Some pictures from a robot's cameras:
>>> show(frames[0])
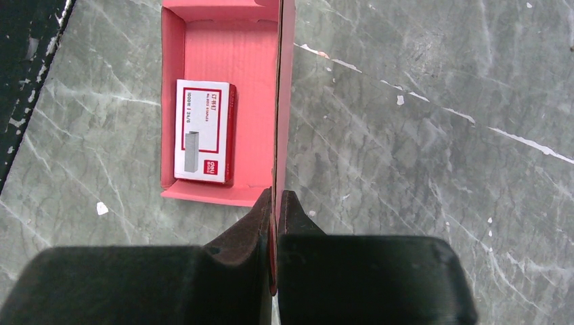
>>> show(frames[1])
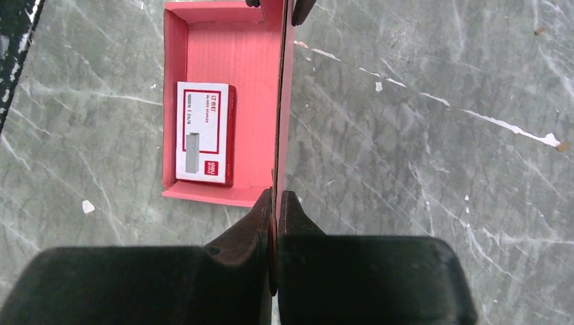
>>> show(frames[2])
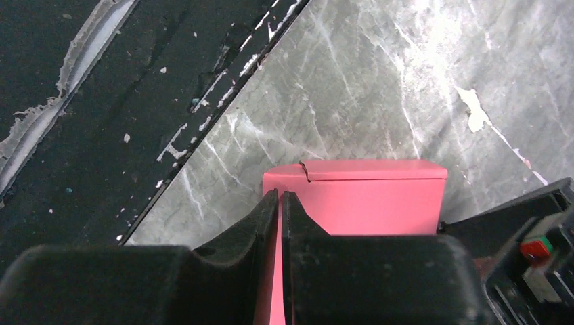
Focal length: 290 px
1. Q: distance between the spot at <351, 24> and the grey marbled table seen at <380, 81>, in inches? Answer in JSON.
{"value_in": 1.4}
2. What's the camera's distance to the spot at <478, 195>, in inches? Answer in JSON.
{"value_in": 8.1}
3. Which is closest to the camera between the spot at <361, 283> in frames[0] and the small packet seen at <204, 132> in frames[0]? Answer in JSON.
{"value": "spot at <361, 283> in frames[0]"}
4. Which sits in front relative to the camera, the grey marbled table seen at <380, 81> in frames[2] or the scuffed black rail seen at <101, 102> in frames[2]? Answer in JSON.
{"value": "scuffed black rail"}
